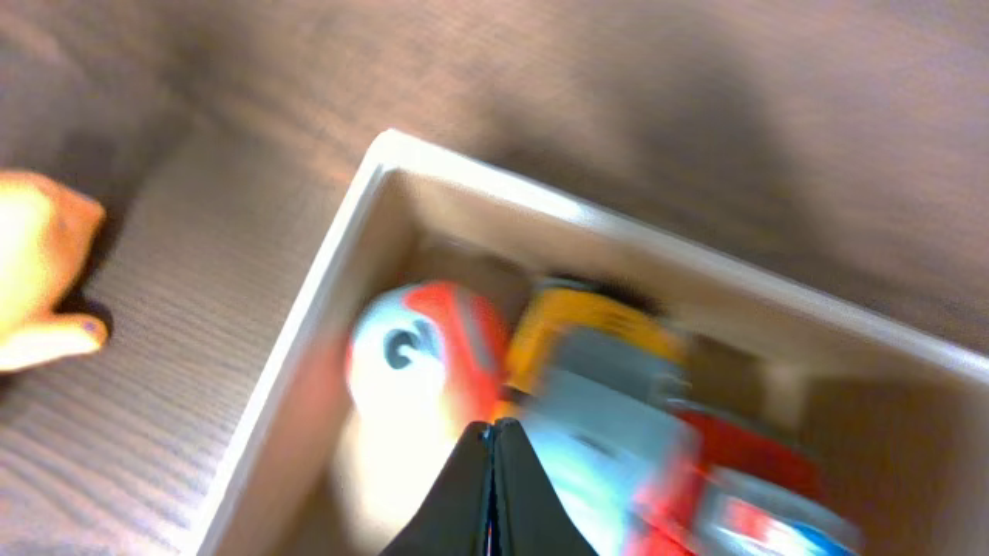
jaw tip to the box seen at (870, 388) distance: 16.6 cm.
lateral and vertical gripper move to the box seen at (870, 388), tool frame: 14.0 cm right, then 4.2 cm down.
